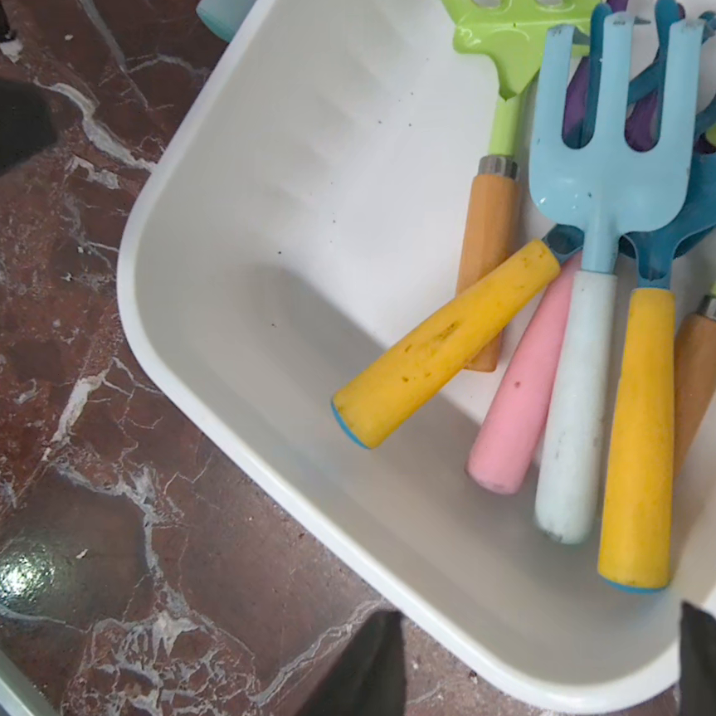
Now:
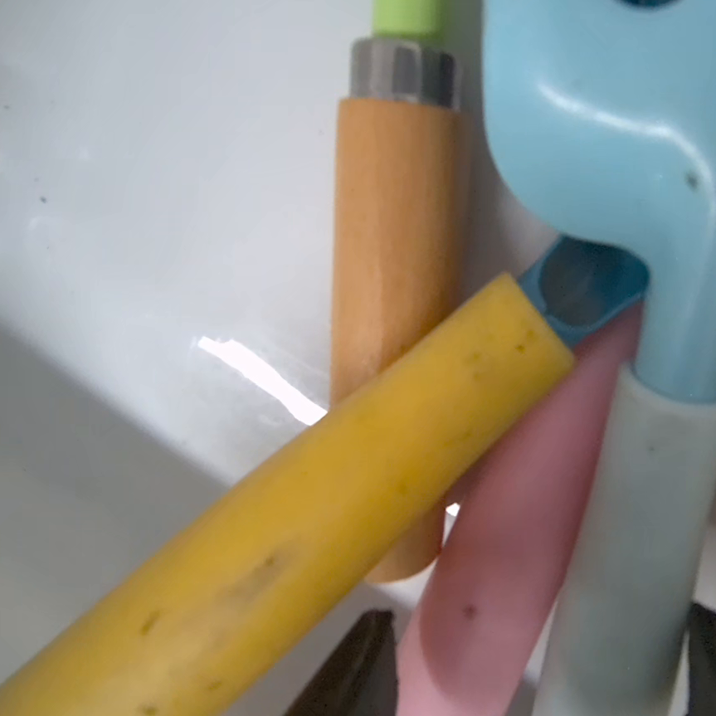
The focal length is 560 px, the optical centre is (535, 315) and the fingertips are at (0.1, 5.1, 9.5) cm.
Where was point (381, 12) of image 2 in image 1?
[491, 148]
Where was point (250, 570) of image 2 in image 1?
[445, 327]
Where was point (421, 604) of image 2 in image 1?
[498, 386]
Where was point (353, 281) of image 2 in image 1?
[473, 240]
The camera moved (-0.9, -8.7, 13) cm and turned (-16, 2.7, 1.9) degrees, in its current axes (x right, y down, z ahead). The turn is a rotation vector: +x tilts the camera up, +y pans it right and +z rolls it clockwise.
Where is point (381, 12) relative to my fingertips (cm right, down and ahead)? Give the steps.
Match in image 1: (491, 148)
Lens distortion: small
With the camera's turn undone = (491, 148) rotated by (16, -2.7, -1.9) degrees = (447, -42)
Parallax in x = 447 - 381 = 66 px
Pixels from centre = 447 - 535 = -88 px
Depth = (focal length * move right - pixels from centre * move ahead) / parallax = (560 * (-0.9) - (-88) * 13) / 66 = (-504 - (-1144)) / 66 = 640 / 66 = 9.7 cm
Right of the camera ≈ -2.7 cm
Down from the camera ≈ -4.9 cm
Offset = (right, down, depth) - fingertips = (-2.7, -4.9, 9.7) - (0.1, 5.1, 9.5) = (-2.8, -10.0, 0.2) cm
Is that point where the fingertips would close? no
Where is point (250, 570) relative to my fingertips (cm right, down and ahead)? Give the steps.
Match in image 1: (445, 327)
Lens distortion: small
With the camera's turn undone = (445, 327) rotated by (16, -2.7, -1.9) degrees = (412, 170)
Parallax in y = 170 - 570 = -400 px
Pixels from centre = 170 - 315 = -145 px
Depth = (focal length * move down - pixels from centre * move ahead) / parallax = (560 * (-8.7) - (-145) * 13) / (-400) = (-4872 - (-1885)) / (-400) = -2987 / (-400) = 7.5 cm
Right of the camera ≈ -3.8 cm
Down from the camera ≈ 3.2 cm
Offset = (right, down, depth) - fingertips = (-3.8, 3.2, 7.5) - (0.1, 5.1, 9.5) = (-3.9, -1.9, -2.0) cm
Is that point where the fingertips would close? no
